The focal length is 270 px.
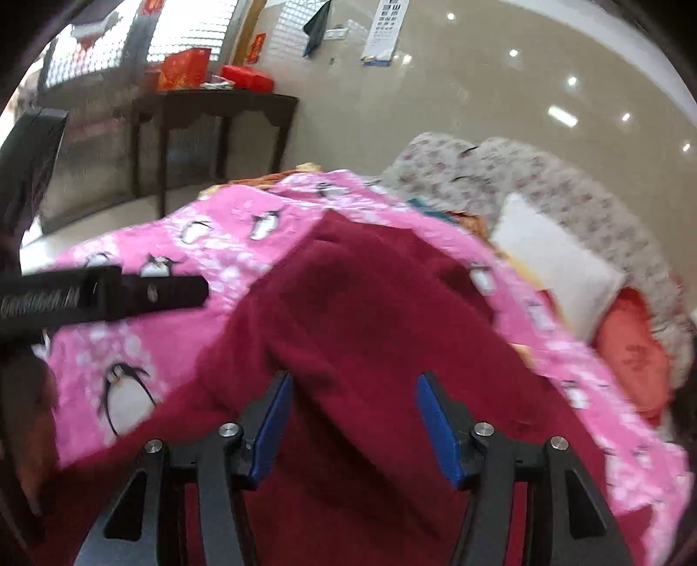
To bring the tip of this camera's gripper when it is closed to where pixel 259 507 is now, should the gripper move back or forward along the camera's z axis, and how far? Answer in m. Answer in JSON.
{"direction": "back", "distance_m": 0.021}

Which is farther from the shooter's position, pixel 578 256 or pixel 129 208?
pixel 129 208

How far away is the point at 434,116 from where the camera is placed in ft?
2.929

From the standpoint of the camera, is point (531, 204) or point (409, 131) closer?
point (531, 204)

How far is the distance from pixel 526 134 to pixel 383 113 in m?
0.664

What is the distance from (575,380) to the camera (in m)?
0.247

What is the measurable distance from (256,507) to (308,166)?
2.453 ft

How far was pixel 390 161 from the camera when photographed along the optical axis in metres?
1.113

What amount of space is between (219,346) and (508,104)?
119.4 centimetres

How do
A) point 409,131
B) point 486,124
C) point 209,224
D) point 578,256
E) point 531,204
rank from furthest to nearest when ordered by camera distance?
point 409,131, point 486,124, point 531,204, point 578,256, point 209,224

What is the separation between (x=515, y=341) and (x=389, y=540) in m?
0.234

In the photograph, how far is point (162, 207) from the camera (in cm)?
103.9

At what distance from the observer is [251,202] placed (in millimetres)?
306

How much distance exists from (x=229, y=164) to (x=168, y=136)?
41.32 inches

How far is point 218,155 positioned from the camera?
1765 millimetres

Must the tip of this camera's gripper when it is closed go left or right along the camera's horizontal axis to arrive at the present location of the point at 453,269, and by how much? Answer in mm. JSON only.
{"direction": "right", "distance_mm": 83}

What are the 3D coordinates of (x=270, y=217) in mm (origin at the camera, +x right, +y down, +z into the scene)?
(-88, -101, 273)

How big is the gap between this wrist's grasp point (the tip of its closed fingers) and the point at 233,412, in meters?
0.068

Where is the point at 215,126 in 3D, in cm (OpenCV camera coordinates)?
(-107.6, -146.1, 157.3)

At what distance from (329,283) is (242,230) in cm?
18.4

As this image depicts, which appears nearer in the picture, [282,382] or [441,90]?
[282,382]

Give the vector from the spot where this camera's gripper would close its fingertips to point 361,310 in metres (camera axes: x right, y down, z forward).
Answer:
(0.005, -0.036, 0.014)

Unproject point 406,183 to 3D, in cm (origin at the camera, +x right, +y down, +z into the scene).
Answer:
(18.0, -41.2, 79.8)

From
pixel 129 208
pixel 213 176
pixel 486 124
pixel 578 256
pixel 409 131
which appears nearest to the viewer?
pixel 578 256

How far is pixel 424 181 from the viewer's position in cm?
75.1

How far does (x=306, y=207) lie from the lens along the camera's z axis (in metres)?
0.282

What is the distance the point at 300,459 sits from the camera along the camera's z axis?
0.123 metres
